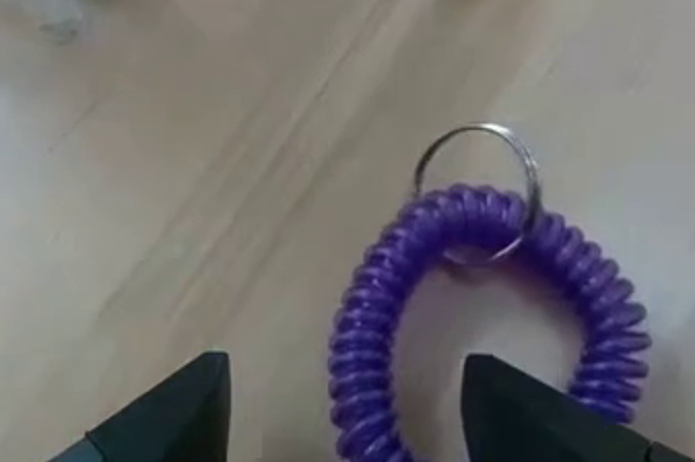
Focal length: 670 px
vertical error from the gripper axis to the purple keychain near (368,355), wrist view (cm) ... 0.8 up
